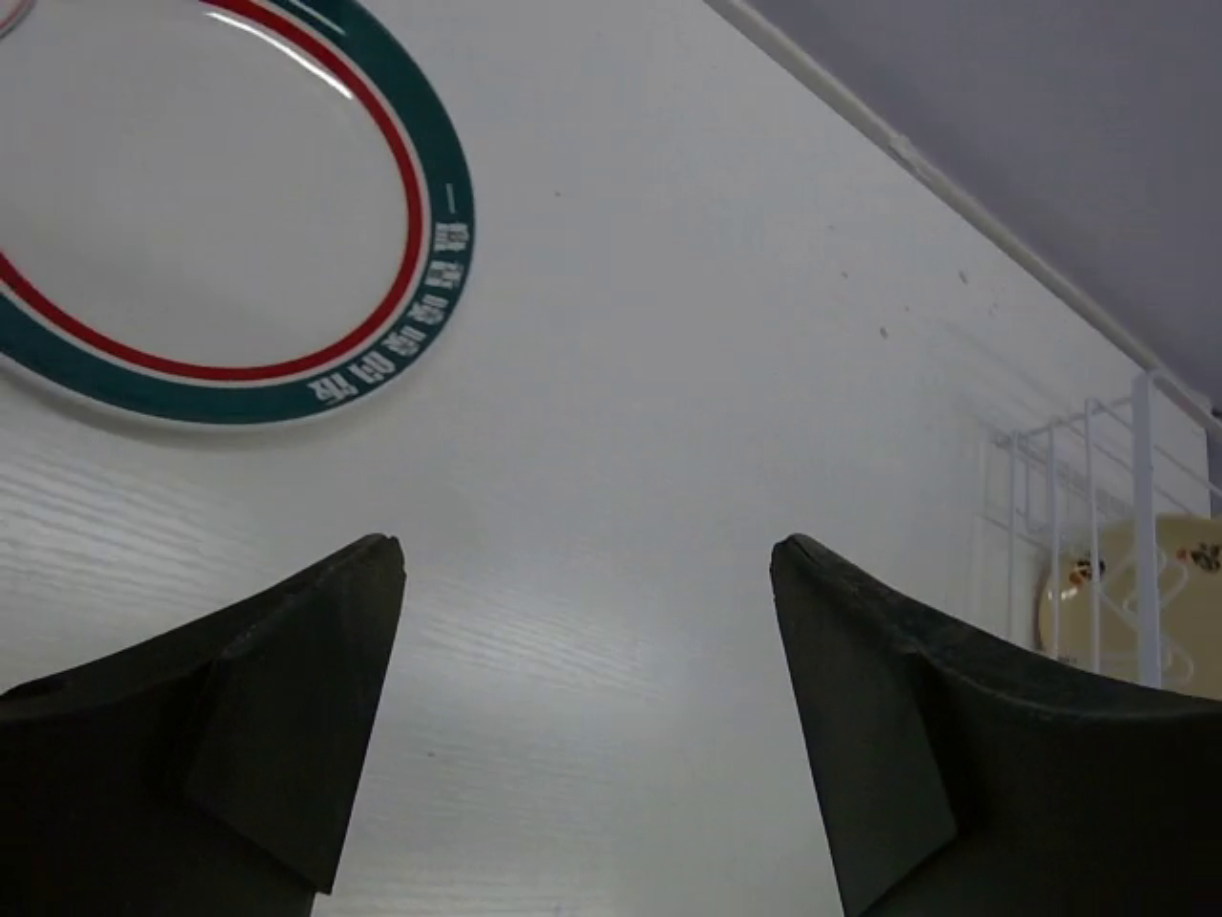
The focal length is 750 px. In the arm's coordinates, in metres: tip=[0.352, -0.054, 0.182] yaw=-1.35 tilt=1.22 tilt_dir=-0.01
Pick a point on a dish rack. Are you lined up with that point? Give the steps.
Dish rack: pixel (1142, 467)
Spot straight below the gripper: (366, 609)
Gap right in the picture ~ 0.406 m
Gap up in the picture ~ 0.089 m
Picture right, in the arm's axes = (cos(yaw), sin(yaw)) = (cos(-1.35), sin(-1.35)) = (0.219, -0.976)
Picture up, in the arm's axes = (-sin(yaw), cos(yaw)) = (0.976, 0.219)
Move = gap right * picture right + gap up * picture up = 0.406 * (0.219, -0.976) + 0.089 * (0.976, 0.219) = (0.176, -0.377) m
Goal = tip + move = (0.352, -0.054) + (0.176, -0.377) = (0.528, -0.431) m
Distance to move = sqrt(0.176**2 + (-0.377)**2) = 0.416 m
Lined up (within 0.02 m)? 0.416 >= 0.02, so no
